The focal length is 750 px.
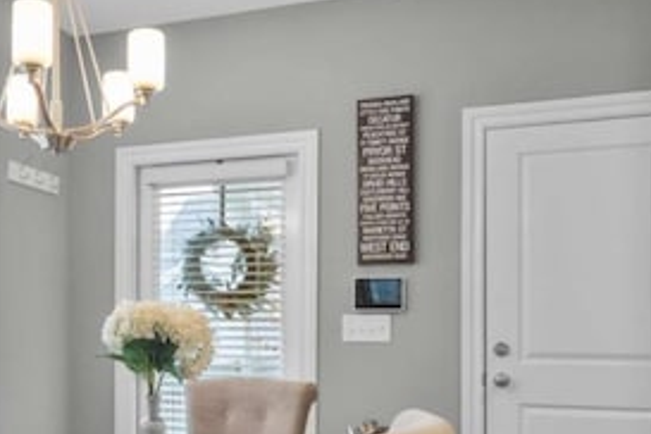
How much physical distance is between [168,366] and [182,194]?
1962 mm

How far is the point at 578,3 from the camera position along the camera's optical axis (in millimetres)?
3548

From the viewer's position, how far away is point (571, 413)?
332cm

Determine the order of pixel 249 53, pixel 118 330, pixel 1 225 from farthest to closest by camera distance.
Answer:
pixel 249 53 → pixel 1 225 → pixel 118 330

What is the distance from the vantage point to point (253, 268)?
144 inches

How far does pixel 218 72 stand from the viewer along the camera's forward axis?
378 cm

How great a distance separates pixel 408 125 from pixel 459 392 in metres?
1.20

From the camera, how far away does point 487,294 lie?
135 inches

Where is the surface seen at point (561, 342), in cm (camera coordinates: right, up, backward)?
(96, -54, -336)

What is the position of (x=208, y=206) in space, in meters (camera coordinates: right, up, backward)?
(-0.59, 0.05, -3.74)

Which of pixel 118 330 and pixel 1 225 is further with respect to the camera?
pixel 1 225

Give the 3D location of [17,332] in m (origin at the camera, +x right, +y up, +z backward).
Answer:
(-1.42, -0.52, -3.25)

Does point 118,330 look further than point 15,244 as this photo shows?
No

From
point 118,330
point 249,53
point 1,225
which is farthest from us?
point 249,53

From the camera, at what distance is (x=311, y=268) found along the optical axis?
355 centimetres

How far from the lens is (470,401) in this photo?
3363 millimetres

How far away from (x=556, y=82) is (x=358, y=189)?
0.90 meters

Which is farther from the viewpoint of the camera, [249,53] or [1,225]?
[249,53]

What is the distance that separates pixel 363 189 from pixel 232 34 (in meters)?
1.01

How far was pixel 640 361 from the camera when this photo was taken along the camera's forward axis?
10.8 ft

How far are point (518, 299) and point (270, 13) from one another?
5.74 feet

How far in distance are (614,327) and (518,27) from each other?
4.36ft

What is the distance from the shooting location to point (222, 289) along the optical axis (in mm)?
3644
